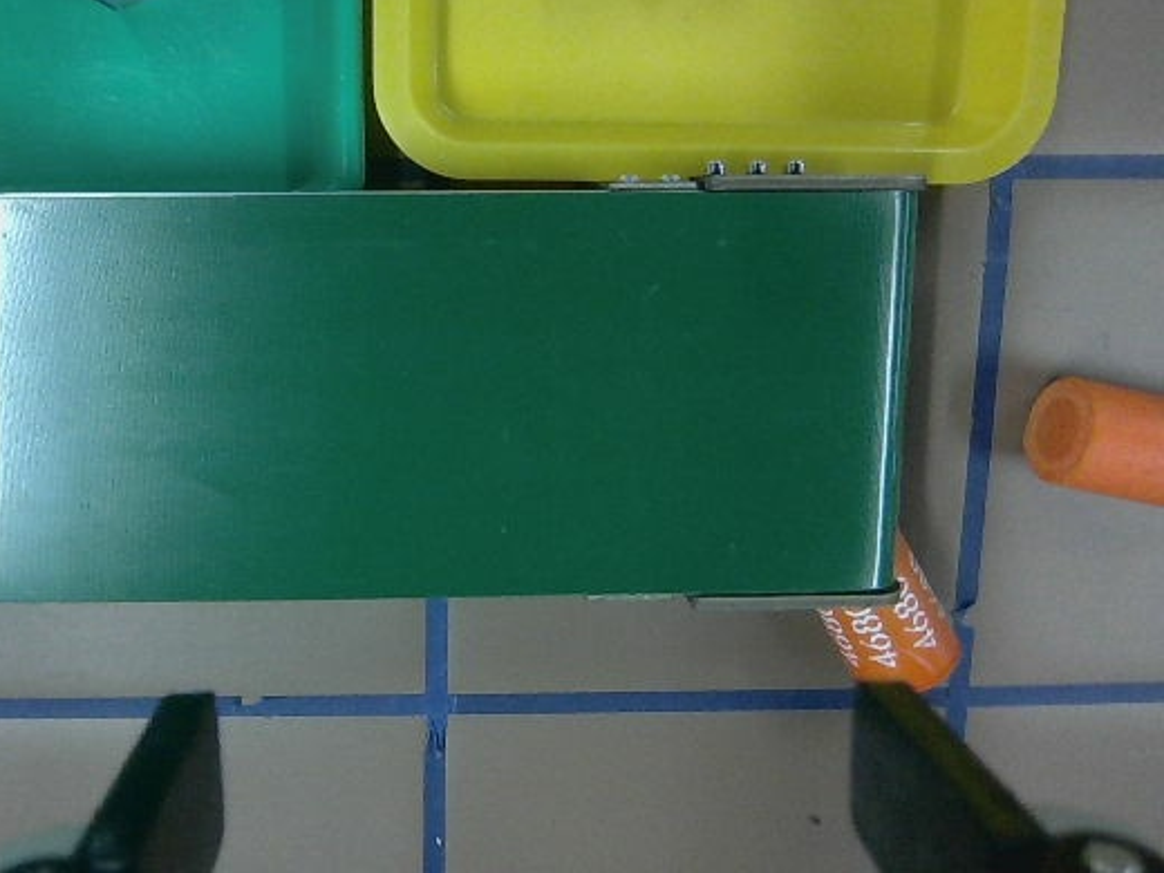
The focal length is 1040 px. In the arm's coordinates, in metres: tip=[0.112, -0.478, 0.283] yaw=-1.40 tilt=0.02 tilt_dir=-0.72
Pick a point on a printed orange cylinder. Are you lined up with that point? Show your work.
Printed orange cylinder: pixel (892, 643)
Spot straight below the gripper: (478, 437)
Gap right in the picture ≈ 0.166 m
Gap up in the picture ≈ -0.096 m
Picture right, in the arm's axes = (cos(yaw), sin(yaw)) = (cos(-1.40), sin(-1.40)) = (0.170, -0.985)
Picture up, in the arm's axes = (-sin(yaw), cos(yaw)) = (0.985, 0.170)
Move = gap right × picture right + gap up × picture up = 0.166 × (0.170, -0.985) + (-0.096) × (0.985, 0.170) = (-0.066, -0.180) m
Target = tip + move = (0.112, -0.478) + (-0.066, -0.180) = (0.046, -0.658) m
Length of the move = √((-0.066)² + (-0.180)²) = 0.192 m
Lined up (within 0.02 m)? 0.192 ≥ 0.02, so no
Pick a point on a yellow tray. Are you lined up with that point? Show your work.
Yellow tray: pixel (874, 34)
Spot straight below the gripper: (478, 437)
Gap right in the picture ≈ 0.167 m
Gap up in the picture ≈ 0.150 m
Picture right, in the arm's axes = (cos(yaw), sin(yaw)) = (cos(-1.40), sin(-1.40)) = (0.170, -0.985)
Picture up, in the arm's axes = (-sin(yaw), cos(yaw)) = (0.985, 0.170)
Move = gap right × picture right + gap up × picture up = 0.167 × (0.170, -0.985) + 0.150 × (0.985, 0.170) = (0.176, -0.139) m
Target = tip + move = (0.112, -0.478) + (0.176, -0.139) = (0.288, -0.617) m
Length of the move = √(0.176² + (-0.139)²) = 0.224 m
Lined up (within 0.02 m)? 0.224 ≥ 0.02, so no
